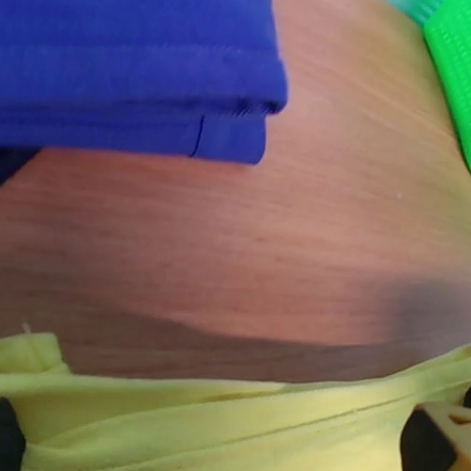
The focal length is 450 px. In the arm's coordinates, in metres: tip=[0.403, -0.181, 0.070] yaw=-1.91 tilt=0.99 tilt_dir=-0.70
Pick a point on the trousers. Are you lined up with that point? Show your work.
Trousers: at (241, 424)
Spot straight below the gripper: (153, 429)
Offset right in the picture: about 0.031 m
Offset up in the picture: about 0.001 m
Picture right, in the arm's axes = (cos(yaw), sin(yaw)) = (cos(-1.91), sin(-1.91)) = (-0.333, -0.943)
Picture up, in the arm's axes = (-sin(yaw), cos(yaw)) = (0.943, -0.333)
Move = offset right * picture right + offset up * picture up = 0.031 * (-0.333, -0.943) + 0.001 * (0.943, -0.333) = (-0.009, -0.030) m
Goal = tip + move = (0.403, -0.181) + (-0.009, -0.030) = (0.394, -0.211) m
Length of the move = sqrt((-0.009)^2 + (-0.030)^2) = 0.031 m
Lined up (within 0.02 m)? 0.031 >= 0.02, so no
